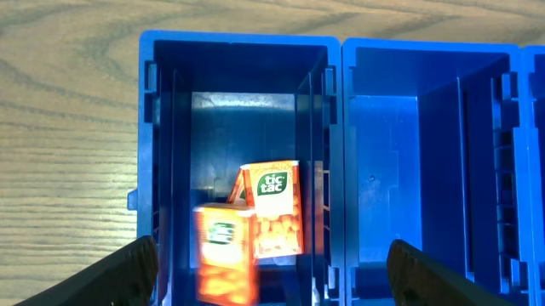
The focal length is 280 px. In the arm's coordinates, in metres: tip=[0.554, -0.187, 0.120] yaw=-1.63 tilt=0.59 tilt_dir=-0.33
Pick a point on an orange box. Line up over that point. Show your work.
Orange box: pixel (226, 221)
Going straight down, the gripper lands at: (253, 223)
Error right in the picture ≈ -0.016 m
Error up in the picture ≈ 0.000 m
Picture right, in the arm's axes = (cos(yaw), sin(yaw)) = (cos(-1.63), sin(-1.63)) = (-0.059, -0.998)
Picture up, in the arm's axes = (-sin(yaw), cos(yaw)) = (0.998, -0.059)
Move = error right * picture right + error up * picture up = -0.016 * (-0.059, -0.998) + 0.000 * (0.998, -0.059) = (0.001, 0.016) m
Target = tip + move = (0.554, -0.187) + (0.001, 0.016) = (0.555, -0.171) m
Distance to move = sqrt(0.001^2 + 0.016^2) = 0.016 m
Lined up before the move (within 0.02 m)? 0.016 < 0.02, so yes
